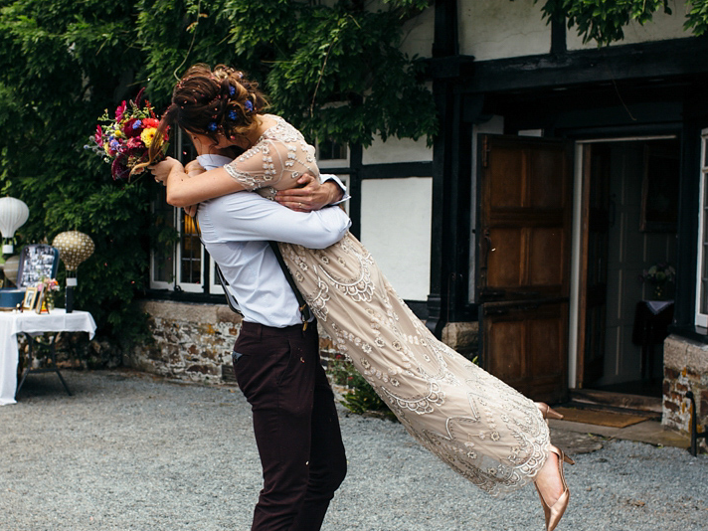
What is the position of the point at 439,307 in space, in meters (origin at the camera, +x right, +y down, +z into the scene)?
(0.69, 0.34, 7.95)

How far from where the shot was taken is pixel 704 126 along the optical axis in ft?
23.3

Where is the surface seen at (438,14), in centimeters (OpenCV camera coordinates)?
(65, -197, 781)

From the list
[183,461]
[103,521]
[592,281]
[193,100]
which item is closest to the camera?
[193,100]

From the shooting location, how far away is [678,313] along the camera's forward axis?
714 cm

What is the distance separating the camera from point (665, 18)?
6.81 meters

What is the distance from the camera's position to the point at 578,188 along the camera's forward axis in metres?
8.67

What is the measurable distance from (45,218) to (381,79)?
12.8ft

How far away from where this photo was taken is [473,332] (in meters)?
8.07

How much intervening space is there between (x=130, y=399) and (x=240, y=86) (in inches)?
239

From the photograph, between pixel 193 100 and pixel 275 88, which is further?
pixel 275 88

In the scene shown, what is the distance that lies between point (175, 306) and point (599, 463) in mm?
5003

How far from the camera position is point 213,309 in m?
9.54

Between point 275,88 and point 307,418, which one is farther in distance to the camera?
point 275,88

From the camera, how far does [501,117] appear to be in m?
8.40

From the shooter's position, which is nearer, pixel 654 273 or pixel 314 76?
pixel 314 76

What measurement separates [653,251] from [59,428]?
590 centimetres

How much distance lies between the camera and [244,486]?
18.5 feet

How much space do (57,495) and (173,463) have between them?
0.98 m

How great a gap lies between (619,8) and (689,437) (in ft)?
9.80

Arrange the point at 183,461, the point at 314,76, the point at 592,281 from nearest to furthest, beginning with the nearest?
the point at 183,461 → the point at 314,76 → the point at 592,281

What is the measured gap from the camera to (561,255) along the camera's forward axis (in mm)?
8513

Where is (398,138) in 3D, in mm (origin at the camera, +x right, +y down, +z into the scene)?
(361, -1043, 8146)
